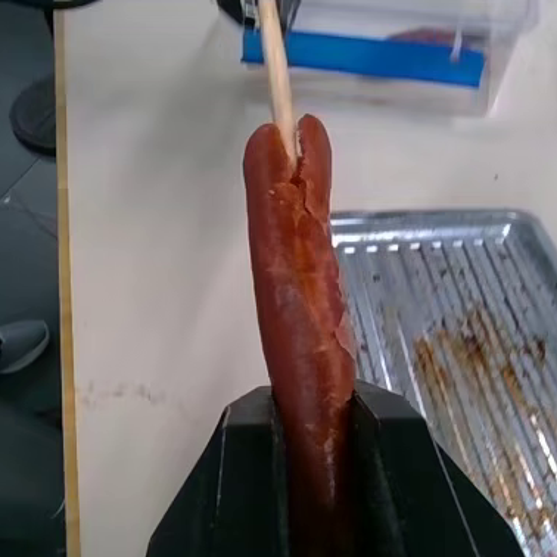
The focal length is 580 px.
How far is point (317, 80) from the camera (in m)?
0.38
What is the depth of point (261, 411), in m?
0.09
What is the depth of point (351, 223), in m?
0.31
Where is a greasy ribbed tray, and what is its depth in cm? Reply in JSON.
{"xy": [473, 320], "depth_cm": 28.4}
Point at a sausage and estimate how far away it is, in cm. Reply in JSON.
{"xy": [307, 332], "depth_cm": 8.7}
